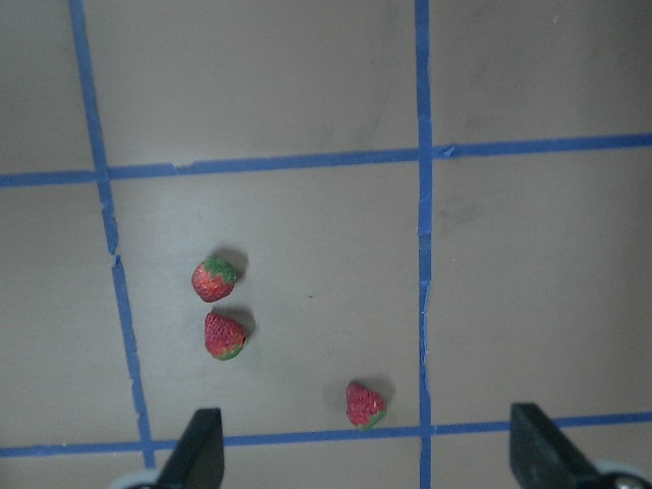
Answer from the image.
To reach the strawberry at pixel column 365, row 404, the hand has to go right.
Only counting the approach direction, the strawberry at pixel column 365, row 404 is forward of the fingertip plane by 8 inches.
